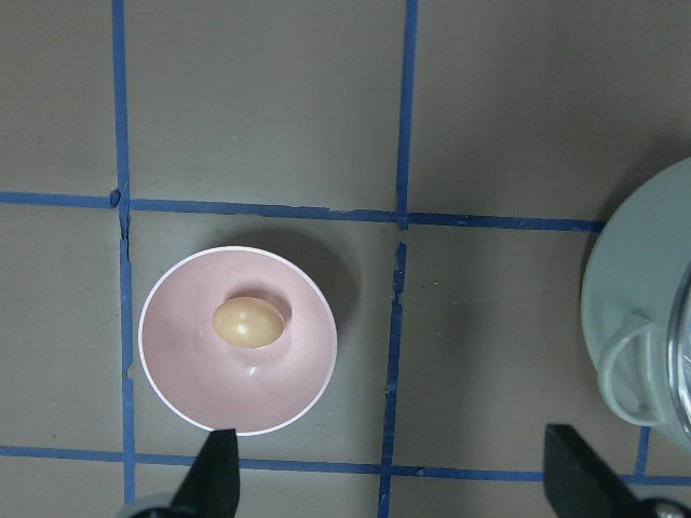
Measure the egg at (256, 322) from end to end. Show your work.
Physical size ~ 5.8 cm
Opposite edges: (213, 322), (284, 322)
Apparent size = 284 - 213 = 71 px
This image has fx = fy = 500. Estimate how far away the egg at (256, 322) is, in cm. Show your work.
Depth = focal length * physical size / apparent size = 500 * 5.8 / 71 = 40.8 cm
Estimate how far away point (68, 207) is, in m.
0.431
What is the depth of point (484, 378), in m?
0.457
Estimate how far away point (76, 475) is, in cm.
47.0
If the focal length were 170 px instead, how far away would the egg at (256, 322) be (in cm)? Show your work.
Depth = focal length * physical size / apparent size = 170 * 5.8 / 71 = 13.9 cm
